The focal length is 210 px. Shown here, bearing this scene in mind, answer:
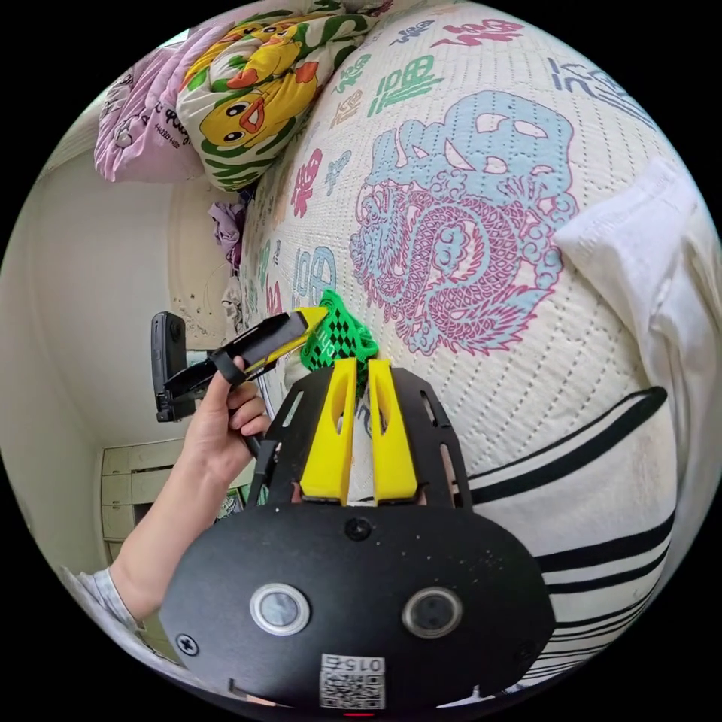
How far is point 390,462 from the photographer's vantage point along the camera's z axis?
66 millimetres

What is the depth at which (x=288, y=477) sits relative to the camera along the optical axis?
61 millimetres

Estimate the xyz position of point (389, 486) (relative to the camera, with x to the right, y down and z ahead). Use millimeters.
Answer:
(8, 37, 59)

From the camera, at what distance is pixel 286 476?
0.061 meters

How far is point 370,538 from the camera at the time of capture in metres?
0.042

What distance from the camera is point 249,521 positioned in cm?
4.3

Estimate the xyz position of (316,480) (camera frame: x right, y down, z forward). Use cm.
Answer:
(-1.5, 3.6, 6.1)

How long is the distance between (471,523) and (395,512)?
0.021m

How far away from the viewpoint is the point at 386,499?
58mm

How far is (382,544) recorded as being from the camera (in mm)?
41

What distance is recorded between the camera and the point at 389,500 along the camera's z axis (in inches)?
2.27

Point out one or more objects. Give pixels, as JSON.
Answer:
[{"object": "cuff", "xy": [335, 338]}]
